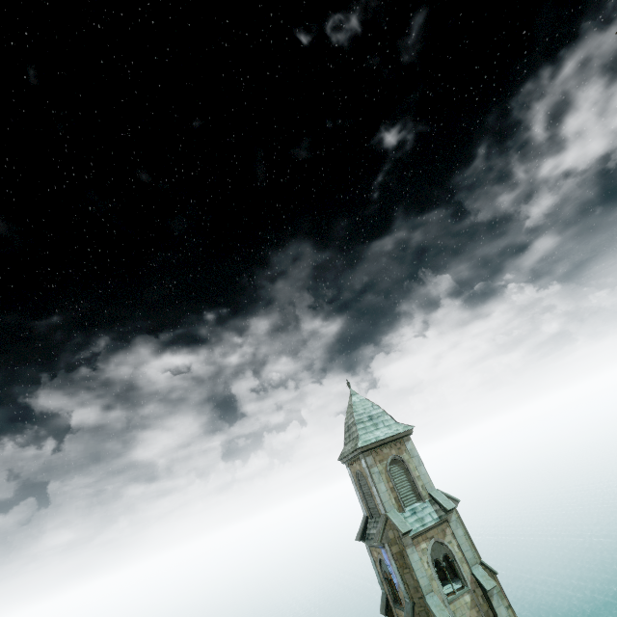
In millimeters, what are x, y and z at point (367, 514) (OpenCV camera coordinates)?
(5153, 17889, 26812)

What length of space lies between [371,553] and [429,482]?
7538mm

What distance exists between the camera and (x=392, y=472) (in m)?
25.3

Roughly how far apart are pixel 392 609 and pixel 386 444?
38.2 ft

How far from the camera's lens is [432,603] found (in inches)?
795

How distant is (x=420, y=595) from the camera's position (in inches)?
820

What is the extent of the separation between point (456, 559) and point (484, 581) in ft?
6.33

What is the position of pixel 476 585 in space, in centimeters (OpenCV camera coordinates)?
(1168, 1925, 2142)

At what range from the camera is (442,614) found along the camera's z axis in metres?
19.6

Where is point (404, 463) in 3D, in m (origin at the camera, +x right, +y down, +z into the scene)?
(8.07, 13.02, 25.95)

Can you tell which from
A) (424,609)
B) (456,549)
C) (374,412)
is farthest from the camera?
(374,412)

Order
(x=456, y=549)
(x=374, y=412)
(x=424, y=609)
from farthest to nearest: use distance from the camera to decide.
(x=374, y=412)
(x=456, y=549)
(x=424, y=609)

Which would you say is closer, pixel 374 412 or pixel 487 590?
pixel 487 590

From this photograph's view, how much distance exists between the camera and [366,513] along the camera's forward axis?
26922 millimetres

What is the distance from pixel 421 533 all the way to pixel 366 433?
7776 mm

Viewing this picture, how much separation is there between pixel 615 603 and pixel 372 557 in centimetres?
10011

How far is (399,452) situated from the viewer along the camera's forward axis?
26.4 metres

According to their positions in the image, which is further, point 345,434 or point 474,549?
point 345,434

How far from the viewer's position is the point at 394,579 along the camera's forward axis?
22453 mm

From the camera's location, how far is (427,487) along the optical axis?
2519cm

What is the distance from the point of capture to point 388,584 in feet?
78.2

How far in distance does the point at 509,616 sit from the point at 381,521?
10083 mm

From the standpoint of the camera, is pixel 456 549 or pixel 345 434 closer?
pixel 456 549
